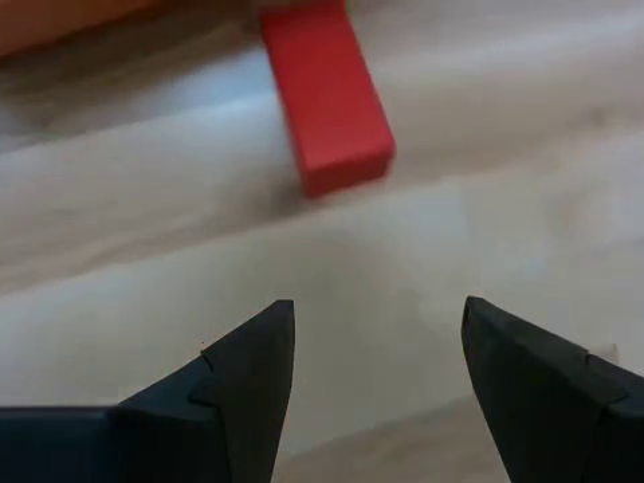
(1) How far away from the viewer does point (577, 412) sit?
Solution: 61 millimeters
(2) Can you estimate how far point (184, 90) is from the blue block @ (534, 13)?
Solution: not in frame
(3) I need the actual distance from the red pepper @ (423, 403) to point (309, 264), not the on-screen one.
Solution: red pepper not visible
